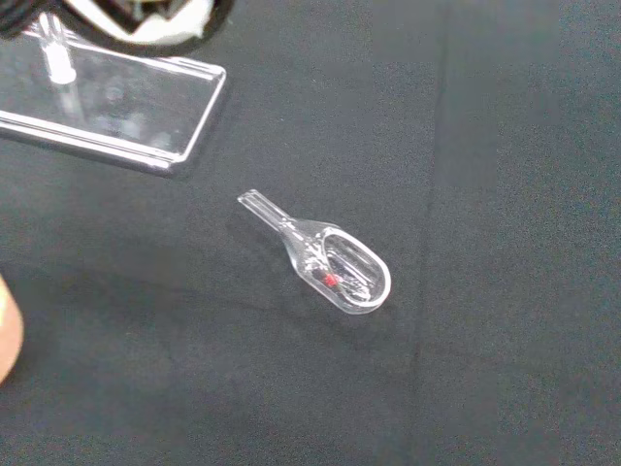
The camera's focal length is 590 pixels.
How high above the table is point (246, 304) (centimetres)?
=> about 0.0cm
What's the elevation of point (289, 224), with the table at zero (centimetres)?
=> about 1.6cm
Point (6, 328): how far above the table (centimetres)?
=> about 1.9cm
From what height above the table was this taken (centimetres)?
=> about 28.3cm
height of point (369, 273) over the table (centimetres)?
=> about 1.5cm
